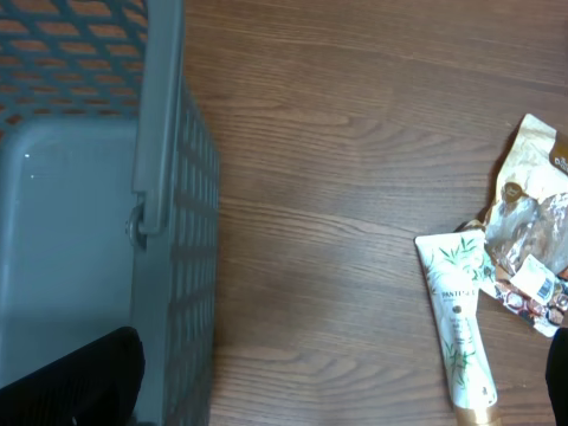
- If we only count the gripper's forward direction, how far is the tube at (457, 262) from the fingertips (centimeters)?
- about 29.2 centimeters
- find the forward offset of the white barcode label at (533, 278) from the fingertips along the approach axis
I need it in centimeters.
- about 28.6 centimeters
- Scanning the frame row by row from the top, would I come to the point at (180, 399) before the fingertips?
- no
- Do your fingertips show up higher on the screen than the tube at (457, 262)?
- no
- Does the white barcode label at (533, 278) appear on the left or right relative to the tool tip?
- right
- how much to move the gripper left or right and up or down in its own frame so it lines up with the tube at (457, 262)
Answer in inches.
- right 5.2 inches / down 6.5 inches
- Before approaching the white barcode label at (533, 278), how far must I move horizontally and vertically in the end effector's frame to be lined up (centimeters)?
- right 22.0 centimeters / down 18.5 centimeters
